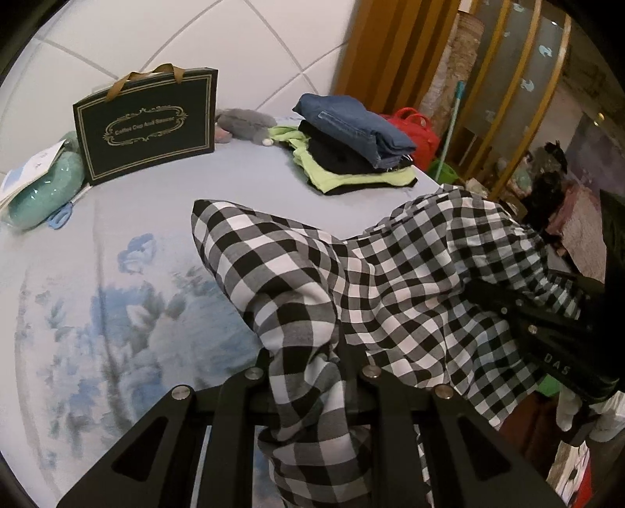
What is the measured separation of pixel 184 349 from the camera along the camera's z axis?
210mm

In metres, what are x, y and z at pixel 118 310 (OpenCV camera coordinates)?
(-0.217, 0.047, 0.210)

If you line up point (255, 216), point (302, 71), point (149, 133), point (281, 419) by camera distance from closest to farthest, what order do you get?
point (281, 419) < point (255, 216) < point (149, 133) < point (302, 71)

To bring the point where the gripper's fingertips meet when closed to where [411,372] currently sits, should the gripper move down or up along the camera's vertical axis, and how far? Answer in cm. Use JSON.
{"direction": "down", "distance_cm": 2.5}

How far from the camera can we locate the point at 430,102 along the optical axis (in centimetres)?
89.2

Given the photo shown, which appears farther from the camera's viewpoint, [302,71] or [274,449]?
[302,71]

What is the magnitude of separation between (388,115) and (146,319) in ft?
3.38

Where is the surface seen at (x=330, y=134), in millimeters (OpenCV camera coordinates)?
(38, -239, 382)

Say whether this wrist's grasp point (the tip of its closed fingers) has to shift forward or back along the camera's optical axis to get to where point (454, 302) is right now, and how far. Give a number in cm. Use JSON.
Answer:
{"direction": "forward", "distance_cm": 2.4}

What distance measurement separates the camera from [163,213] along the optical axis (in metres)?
0.31

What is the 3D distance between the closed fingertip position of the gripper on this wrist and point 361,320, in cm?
3.8

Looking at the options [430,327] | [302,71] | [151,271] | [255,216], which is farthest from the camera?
[302,71]

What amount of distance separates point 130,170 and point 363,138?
435mm

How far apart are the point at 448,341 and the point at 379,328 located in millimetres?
54

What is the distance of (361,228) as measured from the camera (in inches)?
14.63

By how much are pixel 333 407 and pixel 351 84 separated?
0.98 meters

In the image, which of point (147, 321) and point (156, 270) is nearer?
point (147, 321)

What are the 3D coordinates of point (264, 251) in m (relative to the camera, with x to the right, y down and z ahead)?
(-0.018, -0.007, 0.097)

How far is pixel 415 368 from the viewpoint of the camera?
0.411ft

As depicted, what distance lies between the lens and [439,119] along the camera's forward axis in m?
1.01

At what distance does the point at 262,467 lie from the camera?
157 mm

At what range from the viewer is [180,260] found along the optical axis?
270 mm

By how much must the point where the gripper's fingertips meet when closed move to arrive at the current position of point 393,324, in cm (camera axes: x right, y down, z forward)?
(5.4, 0.0, 1.5)

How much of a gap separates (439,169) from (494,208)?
4.454 feet

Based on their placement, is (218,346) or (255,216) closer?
(255,216)

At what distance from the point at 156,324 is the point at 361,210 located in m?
0.35

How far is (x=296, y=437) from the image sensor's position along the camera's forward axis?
2.89 inches
